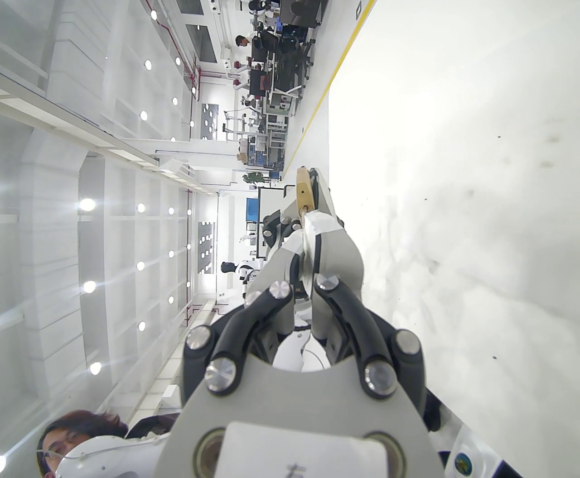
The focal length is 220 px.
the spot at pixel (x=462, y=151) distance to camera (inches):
7.7
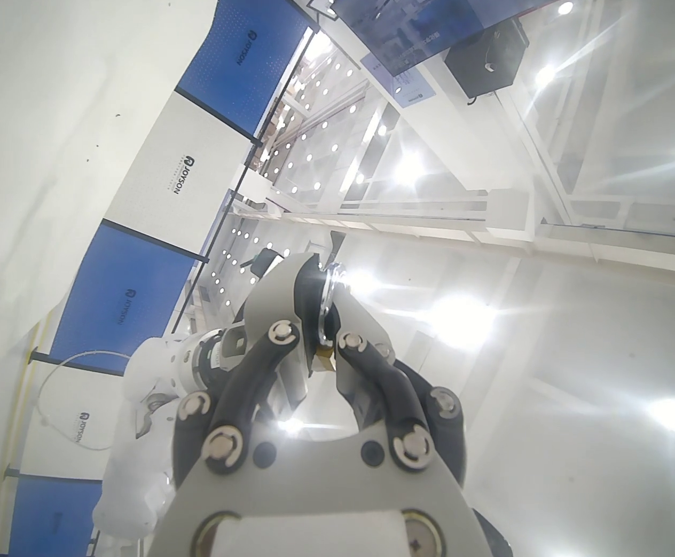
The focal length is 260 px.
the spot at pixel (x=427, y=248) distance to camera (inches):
192.9
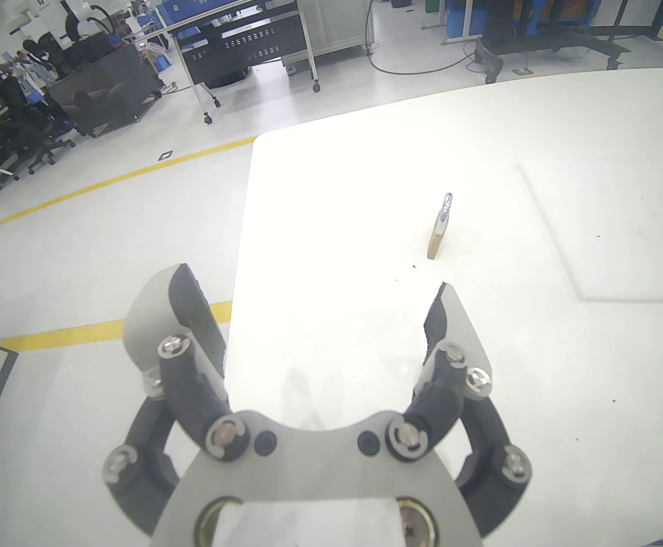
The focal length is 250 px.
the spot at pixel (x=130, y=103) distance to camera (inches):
112.0
